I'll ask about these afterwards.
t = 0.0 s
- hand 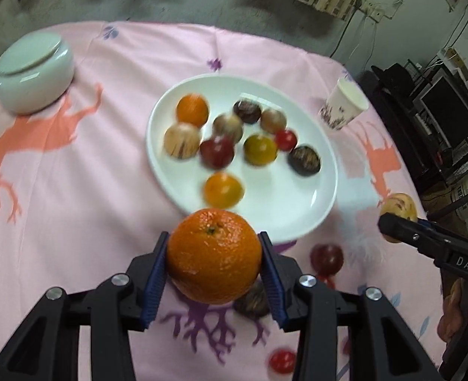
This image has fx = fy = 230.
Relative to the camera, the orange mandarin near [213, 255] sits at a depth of 95 mm.
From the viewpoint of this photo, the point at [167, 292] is 200 mm away.
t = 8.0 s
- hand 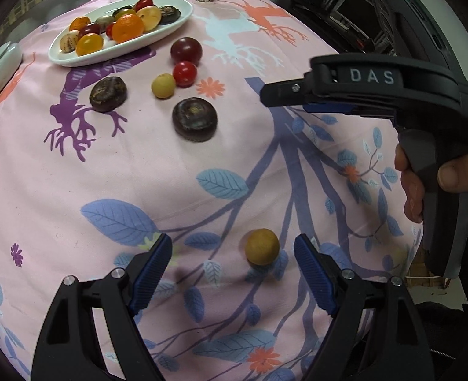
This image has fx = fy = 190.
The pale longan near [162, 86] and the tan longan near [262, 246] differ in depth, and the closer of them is the tan longan.
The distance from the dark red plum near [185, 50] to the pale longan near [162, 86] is 54 mm.
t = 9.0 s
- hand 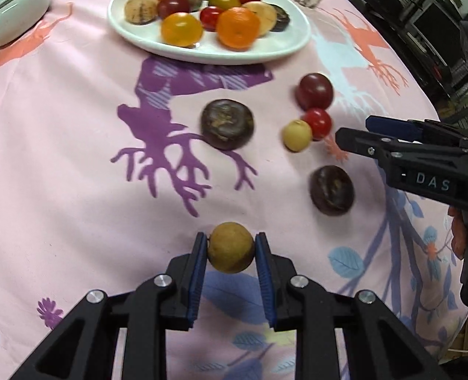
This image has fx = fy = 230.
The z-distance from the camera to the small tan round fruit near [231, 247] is 113 mm.
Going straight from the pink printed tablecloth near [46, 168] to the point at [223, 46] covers 214 mm.
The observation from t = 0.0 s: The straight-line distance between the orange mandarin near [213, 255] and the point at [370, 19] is 1372 mm.
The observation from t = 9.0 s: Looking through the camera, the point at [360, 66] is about 269 mm away.
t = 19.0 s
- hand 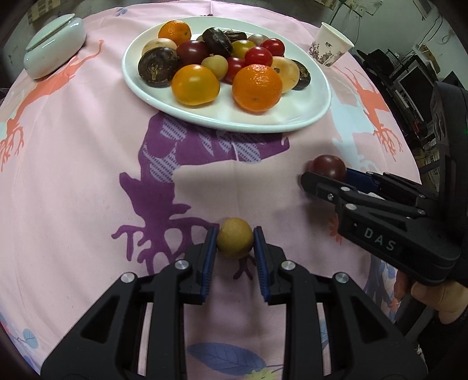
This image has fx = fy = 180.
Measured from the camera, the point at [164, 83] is 149 mm away.
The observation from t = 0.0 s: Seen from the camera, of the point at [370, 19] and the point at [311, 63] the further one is the point at [370, 19].
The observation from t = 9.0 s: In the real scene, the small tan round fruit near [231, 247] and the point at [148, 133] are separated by 114 mm, point to point.
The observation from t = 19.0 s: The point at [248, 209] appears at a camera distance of 143 mm.
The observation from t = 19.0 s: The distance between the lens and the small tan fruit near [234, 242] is 111 mm.
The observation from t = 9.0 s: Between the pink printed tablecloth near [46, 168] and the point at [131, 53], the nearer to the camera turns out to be the pink printed tablecloth near [46, 168].
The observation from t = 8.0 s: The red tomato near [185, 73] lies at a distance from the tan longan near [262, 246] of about 181 mm.
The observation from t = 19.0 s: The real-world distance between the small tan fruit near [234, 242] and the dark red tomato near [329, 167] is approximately 103 mm.
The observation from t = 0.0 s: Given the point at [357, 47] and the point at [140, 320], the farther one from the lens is the point at [357, 47].
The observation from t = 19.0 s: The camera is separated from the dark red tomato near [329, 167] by 142 mm.
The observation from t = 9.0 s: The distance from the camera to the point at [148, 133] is 168 mm.
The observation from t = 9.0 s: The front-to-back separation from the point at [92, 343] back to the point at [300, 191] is 142 mm.
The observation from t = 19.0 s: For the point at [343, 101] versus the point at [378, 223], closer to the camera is the point at [378, 223].
